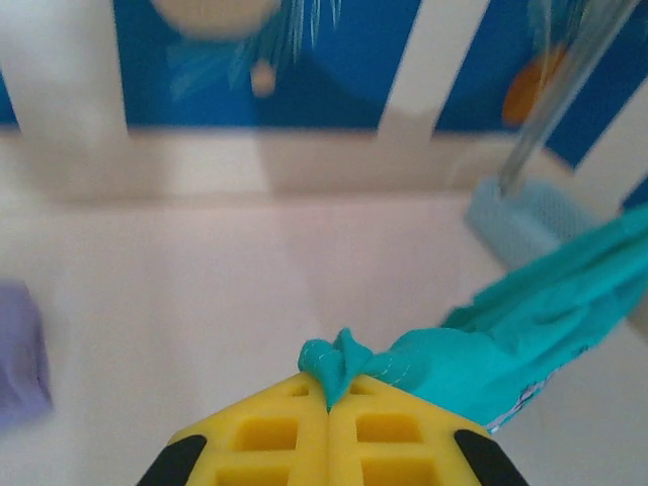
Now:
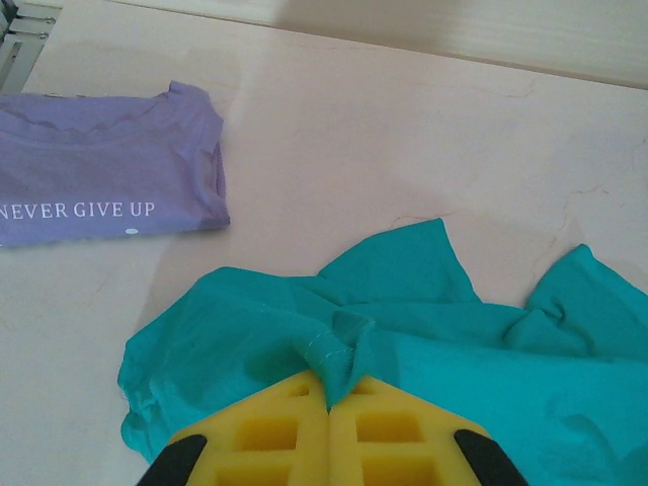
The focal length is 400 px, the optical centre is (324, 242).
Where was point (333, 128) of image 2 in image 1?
[156, 285]
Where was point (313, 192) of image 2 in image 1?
[139, 350]
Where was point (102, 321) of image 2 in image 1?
out of view
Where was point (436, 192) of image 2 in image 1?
[255, 320]
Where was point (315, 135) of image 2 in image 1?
[139, 295]
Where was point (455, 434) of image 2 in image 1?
on the gripper
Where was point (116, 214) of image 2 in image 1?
out of view
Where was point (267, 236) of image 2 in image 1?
[95, 405]
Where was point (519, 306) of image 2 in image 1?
hidden
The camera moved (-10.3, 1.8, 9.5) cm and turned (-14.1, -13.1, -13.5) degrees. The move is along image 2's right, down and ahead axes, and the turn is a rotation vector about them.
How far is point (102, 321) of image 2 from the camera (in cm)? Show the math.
In image 1: out of view, so can't triangulate
Depth by eye ≈ 32.0 cm
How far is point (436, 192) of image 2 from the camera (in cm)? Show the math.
In image 1: (255, 320)
Lens distortion: small
Corrected for the turn = (255, 320) rotated by (14.1, 13.1, 13.5) degrees = (343, 214)
Parallax in x = 343 − 436 = -93 px
Pixels from centre = 343 − 324 = 19 px
Depth = (focal length × move right − pixels from centre × move ahead) ÷ parallax = (400 × (-10.3) − 19 × 9.5) ÷ (-93) = (-4120 − 180.5) ÷ (-93) = -4300.5 ÷ (-93) = 46.2 cm
